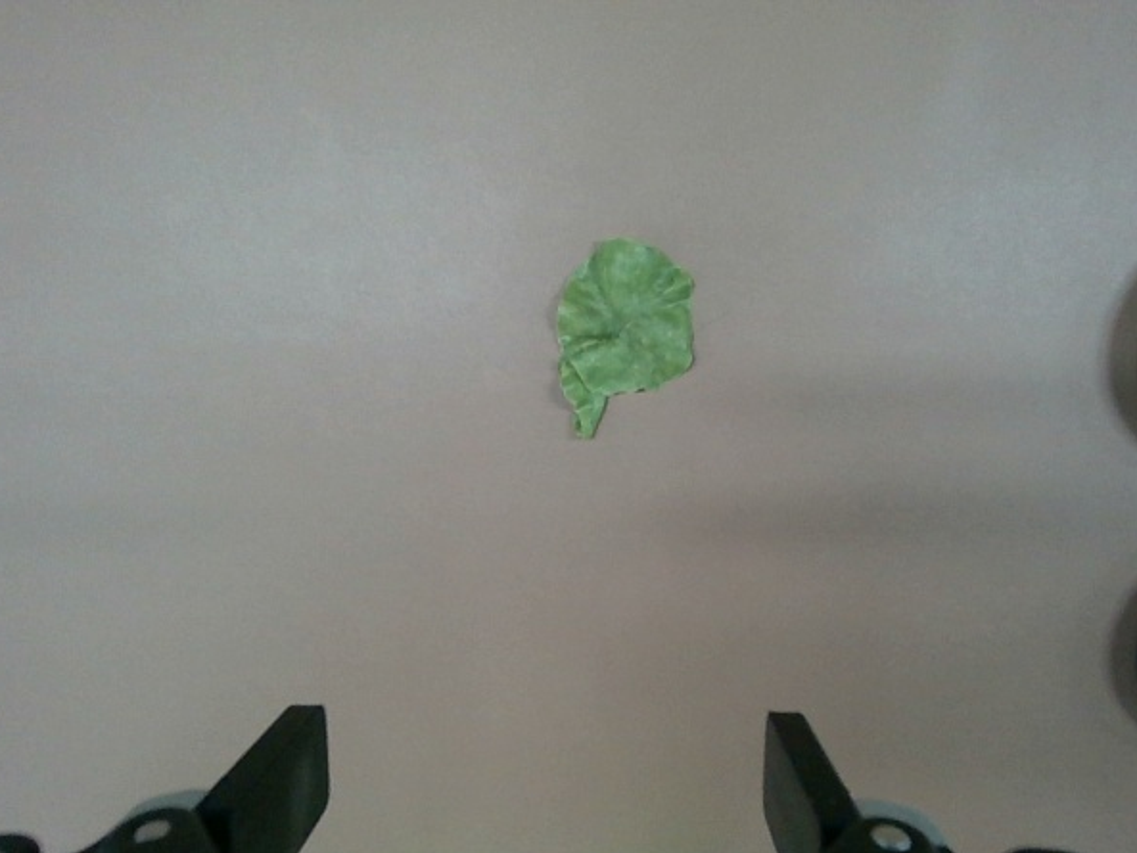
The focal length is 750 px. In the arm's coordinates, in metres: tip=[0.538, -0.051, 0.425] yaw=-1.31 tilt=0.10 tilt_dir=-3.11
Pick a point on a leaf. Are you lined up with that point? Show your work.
Leaf: at (624, 307)
Going straight down, the gripper lands at: (593, 450)
Offset right in the image ≈ 0.026 m
Offset up in the image ≈ 0.108 m
Image right, in the arm's axes = (cos(yaw), sin(yaw)) = (cos(-1.31), sin(-1.31)) = (0.258, -0.966)
Image up, in the arm's axes = (-sin(yaw), cos(yaw)) = (0.966, 0.258)
Move = offset right × image right + offset up × image up = 0.026 × (0.258, -0.966) + 0.108 × (0.966, 0.258) = (0.111, 0.003) m
Target = tip + move = (0.538, -0.051) + (0.111, 0.003) = (0.649, -0.048) m
Length of the move = √(0.111² + 0.003²) = 0.111 m
Lined up (within 0.02 m)? 0.111 ≥ 0.02, so no
